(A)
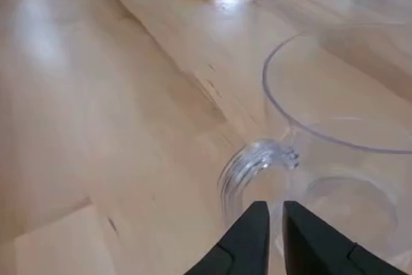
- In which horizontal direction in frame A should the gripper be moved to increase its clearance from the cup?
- left
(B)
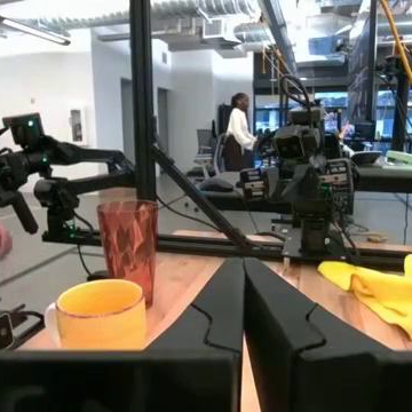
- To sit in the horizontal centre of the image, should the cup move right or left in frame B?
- right
